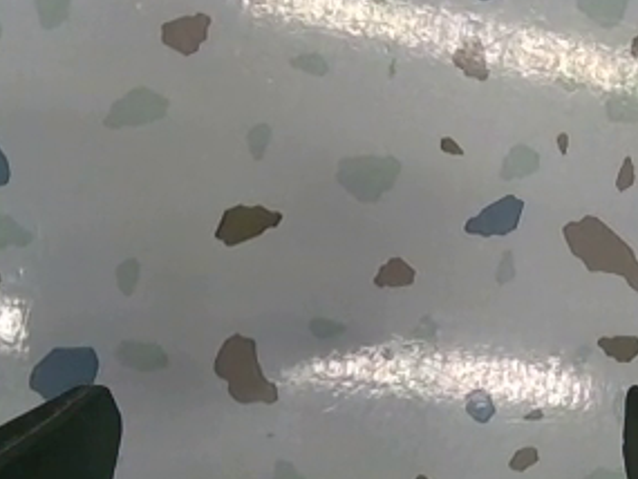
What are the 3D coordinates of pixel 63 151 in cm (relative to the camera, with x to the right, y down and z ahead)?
(-5.5, -1.9, 19.8)

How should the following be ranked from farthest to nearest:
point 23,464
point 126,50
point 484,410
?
point 484,410
point 126,50
point 23,464

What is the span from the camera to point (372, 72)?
0.675ft

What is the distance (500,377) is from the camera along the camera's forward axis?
0.223 meters

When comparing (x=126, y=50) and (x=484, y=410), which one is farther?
(x=484, y=410)

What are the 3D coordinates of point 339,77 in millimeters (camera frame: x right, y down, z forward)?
(5, -38, 205)

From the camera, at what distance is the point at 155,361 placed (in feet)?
0.684

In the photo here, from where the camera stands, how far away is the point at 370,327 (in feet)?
0.707

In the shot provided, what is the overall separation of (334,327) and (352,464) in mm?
36

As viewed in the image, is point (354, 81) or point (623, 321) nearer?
point (354, 81)

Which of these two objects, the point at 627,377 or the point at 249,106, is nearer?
the point at 249,106

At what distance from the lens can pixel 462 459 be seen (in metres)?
0.225

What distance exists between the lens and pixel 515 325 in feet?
0.726

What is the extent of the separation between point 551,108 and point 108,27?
0.106 m

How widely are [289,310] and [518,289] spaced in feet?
0.192

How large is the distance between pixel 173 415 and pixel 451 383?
2.72 inches

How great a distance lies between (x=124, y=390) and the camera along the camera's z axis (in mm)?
209

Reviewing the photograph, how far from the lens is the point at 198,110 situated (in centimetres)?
20.1

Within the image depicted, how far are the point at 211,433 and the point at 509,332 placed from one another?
7.9 centimetres

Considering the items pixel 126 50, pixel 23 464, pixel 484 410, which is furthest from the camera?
pixel 484 410

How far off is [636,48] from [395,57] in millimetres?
63

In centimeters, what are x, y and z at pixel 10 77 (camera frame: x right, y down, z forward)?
(-6.5, -3.4, 19.4)

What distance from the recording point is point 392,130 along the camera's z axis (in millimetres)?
209
